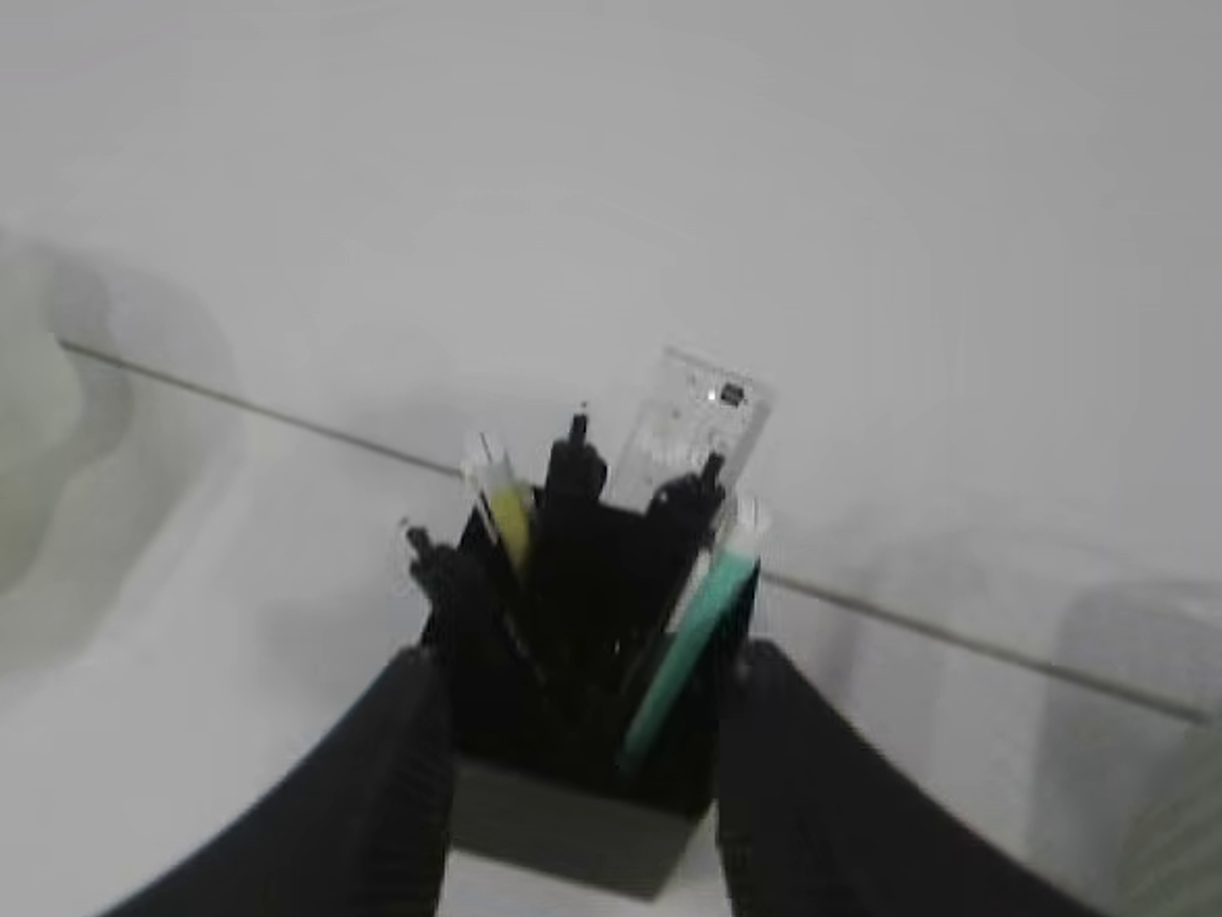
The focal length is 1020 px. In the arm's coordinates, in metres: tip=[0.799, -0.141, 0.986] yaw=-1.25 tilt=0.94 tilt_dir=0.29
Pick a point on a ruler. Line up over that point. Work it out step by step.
Ruler: pixel (697, 425)
Where the gripper would land: (540, 894)
Error right in the picture ≈ 0.035 m
Error up in the picture ≈ 0.090 m
Picture right, in the arm's axes = (cos(yaw), sin(yaw)) = (cos(-1.25), sin(-1.25)) = (0.315, -0.949)
Picture up, in the arm's axes = (-sin(yaw), cos(yaw)) = (0.949, 0.315)
Move = error right * picture right + error up * picture up = 0.035 * (0.315, -0.949) + 0.090 * (0.949, 0.315) = (0.096, -0.005) m
New position = tip + move = (0.799, -0.141) + (0.096, -0.005) = (0.895, -0.146) m
Distance to move = sqrt(0.096^2 + (-0.005)^2) = 0.096 m
Already lined up (within 0.02 m)? 0.096 >= 0.02, so no
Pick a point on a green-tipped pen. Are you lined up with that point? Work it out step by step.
Green-tipped pen: pixel (678, 647)
Where the gripper would land: (540, 894)
Error right in the picture ≈ 0.033 m
Error up in the picture ≈ 0.050 m
Picture right, in the arm's axes = (cos(yaw), sin(yaw)) = (cos(-1.25), sin(-1.25)) = (0.315, -0.949)
Picture up, in the arm's axes = (-sin(yaw), cos(yaw)) = (0.949, 0.315)
Move = error right * picture right + error up * picture up = 0.033 * (0.315, -0.949) + 0.050 * (0.949, 0.315) = (0.058, -0.016) m
New position = tip + move = (0.799, -0.141) + (0.058, -0.016) = (0.857, -0.157) m
Distance to move = sqrt(0.058^2 + (-0.016)^2) = 0.060 m
Lined up (within 0.02 m)? 0.060 >= 0.02, so no
